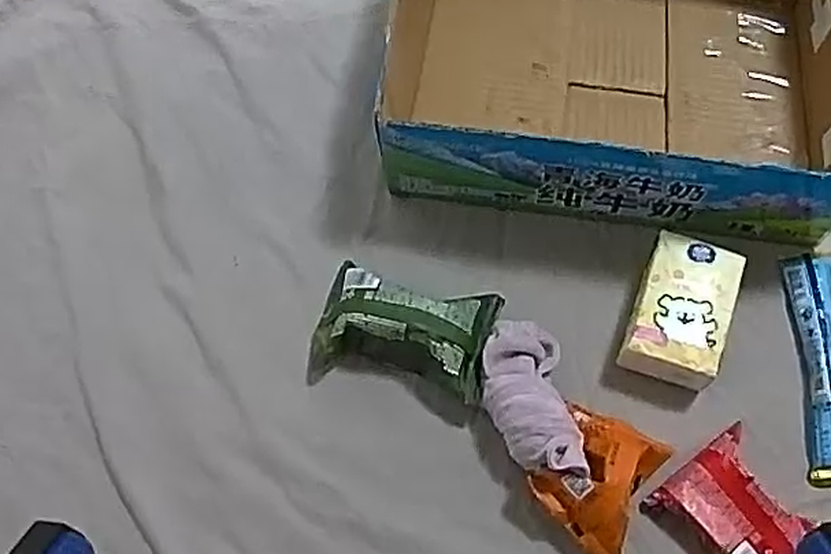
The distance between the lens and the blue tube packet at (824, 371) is 21.0 in.
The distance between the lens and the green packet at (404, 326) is 20.8 in.
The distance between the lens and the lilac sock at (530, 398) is 19.9 in.
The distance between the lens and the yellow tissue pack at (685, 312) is 20.9 in.
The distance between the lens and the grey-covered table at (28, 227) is 23.8 in.
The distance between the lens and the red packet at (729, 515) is 19.2 in.
